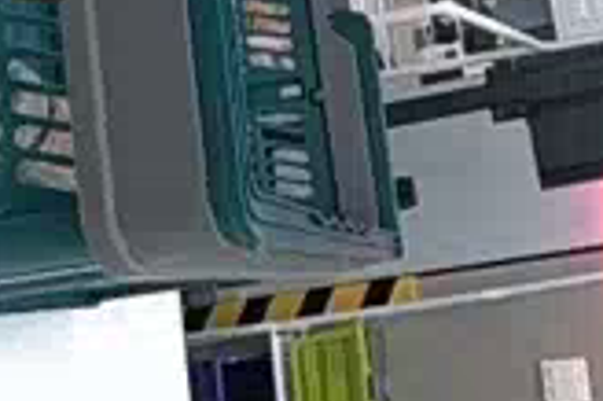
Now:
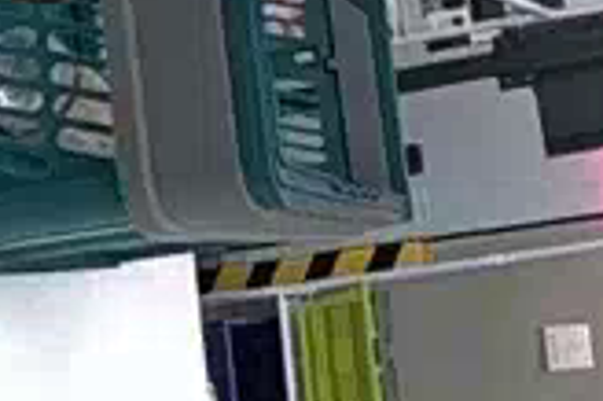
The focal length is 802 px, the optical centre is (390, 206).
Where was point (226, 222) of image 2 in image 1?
[195, 259]
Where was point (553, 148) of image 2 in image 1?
[547, 181]
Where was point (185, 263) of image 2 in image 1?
[168, 301]
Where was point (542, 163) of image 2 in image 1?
[536, 196]
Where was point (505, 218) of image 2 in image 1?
[500, 252]
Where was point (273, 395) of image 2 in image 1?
out of view
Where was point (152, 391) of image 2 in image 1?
out of view
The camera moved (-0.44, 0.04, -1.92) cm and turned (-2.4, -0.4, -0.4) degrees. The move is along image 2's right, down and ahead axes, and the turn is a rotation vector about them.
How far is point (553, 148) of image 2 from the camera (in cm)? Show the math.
Same point in image 1: (547, 181)
Lens distortion: small
With the camera's turn undone = (547, 181) rotated by (2.4, 0.4, 0.4) degrees = (553, 148)
Parallax in x = 553 − 553 = 0 px, too small to triangulate
Estimated depth ≈ 167.3 cm
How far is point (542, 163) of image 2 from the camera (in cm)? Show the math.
Same point in image 1: (536, 196)
Lens distortion: small
With the camera's turn undone = (536, 196) rotated by (2.4, 0.4, 0.4) degrees = (542, 163)
Parallax in x = 542 − 542 = 0 px, too small to triangulate
Estimated depth ≈ 229.5 cm
